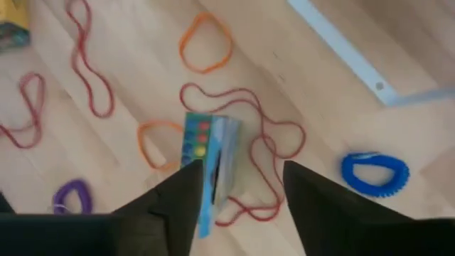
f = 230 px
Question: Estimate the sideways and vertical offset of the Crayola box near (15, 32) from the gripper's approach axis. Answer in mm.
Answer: You'd move 263 mm left and 69 mm up.

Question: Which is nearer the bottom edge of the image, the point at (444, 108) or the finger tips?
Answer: The finger tips are closer to the bottom edge than the point at (444, 108).

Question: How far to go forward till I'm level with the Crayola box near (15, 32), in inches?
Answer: 8.0 in along the approach axis.

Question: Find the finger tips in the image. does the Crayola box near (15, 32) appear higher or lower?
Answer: The Crayola box near (15, 32) is higher in the image.

